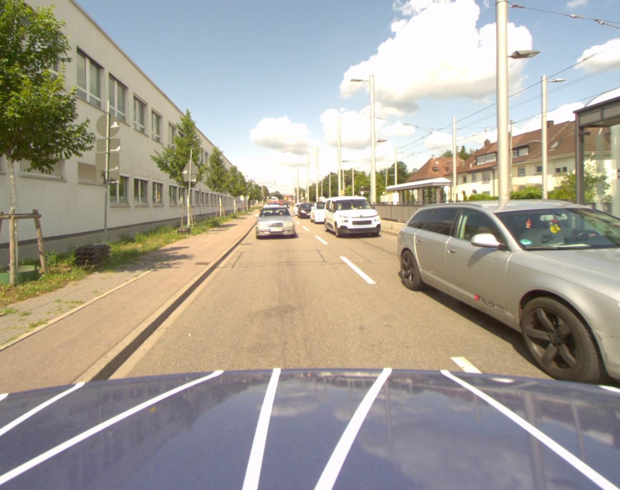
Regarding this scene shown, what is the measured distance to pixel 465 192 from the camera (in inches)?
2241

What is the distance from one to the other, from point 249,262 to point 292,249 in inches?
102

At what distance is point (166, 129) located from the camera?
23.7m

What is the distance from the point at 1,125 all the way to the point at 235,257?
672 cm

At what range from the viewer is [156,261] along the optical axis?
8704 mm

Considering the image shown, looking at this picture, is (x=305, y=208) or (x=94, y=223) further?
(x=305, y=208)

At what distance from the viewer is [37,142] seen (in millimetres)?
4812

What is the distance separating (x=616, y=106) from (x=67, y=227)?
1627 cm

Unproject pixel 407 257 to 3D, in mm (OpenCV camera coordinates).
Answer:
(1583, 185, 5746)

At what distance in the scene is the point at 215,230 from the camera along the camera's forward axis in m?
18.3

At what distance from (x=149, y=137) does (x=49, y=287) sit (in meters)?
17.8

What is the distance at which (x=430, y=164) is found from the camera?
7127 centimetres

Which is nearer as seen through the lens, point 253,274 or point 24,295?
point 24,295

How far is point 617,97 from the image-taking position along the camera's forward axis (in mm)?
6072

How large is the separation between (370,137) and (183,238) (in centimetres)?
1238

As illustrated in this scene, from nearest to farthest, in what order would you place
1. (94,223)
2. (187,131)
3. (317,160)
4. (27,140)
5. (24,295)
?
1. (27,140)
2. (24,295)
3. (94,223)
4. (187,131)
5. (317,160)

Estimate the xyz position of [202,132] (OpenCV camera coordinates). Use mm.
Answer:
(-12701, -13089, 35787)

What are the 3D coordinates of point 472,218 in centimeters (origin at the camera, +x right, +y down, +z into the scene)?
(211, -37, 455)

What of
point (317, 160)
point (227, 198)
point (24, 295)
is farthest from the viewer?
point (227, 198)

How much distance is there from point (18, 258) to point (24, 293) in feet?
15.8

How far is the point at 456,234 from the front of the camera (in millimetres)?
4996

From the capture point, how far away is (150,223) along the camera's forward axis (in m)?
20.9

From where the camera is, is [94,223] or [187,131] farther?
[187,131]
